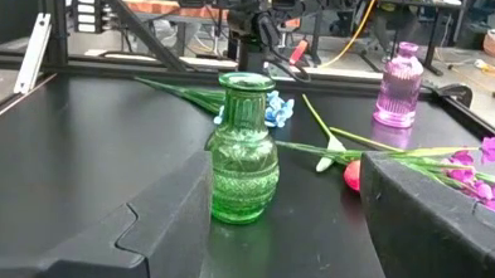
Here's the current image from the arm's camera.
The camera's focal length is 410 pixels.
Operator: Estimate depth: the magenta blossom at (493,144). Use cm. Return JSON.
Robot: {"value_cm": 45.4}
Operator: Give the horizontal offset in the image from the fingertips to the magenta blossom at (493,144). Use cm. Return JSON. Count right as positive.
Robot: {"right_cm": 25.2}
